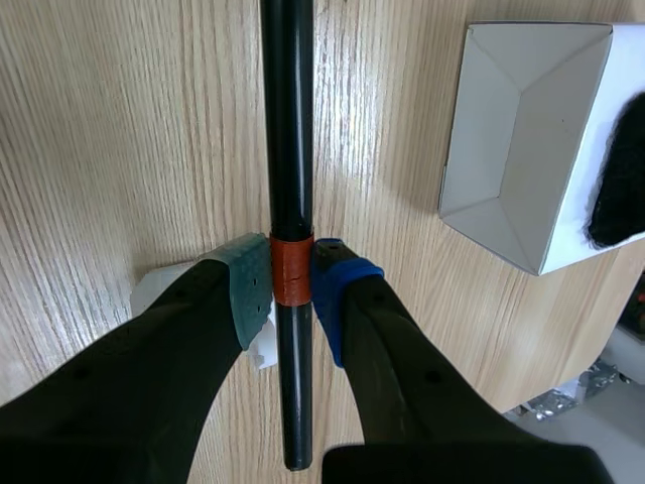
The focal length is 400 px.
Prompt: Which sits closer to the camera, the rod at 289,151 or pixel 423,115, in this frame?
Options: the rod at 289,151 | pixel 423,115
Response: the rod at 289,151

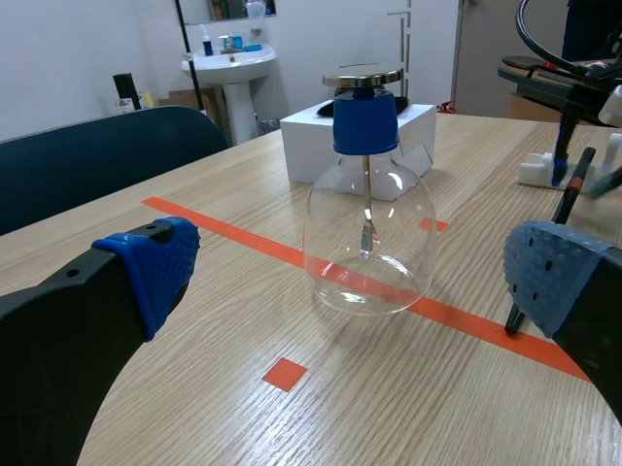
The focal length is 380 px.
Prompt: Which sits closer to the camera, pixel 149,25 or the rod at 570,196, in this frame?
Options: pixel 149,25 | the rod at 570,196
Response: the rod at 570,196

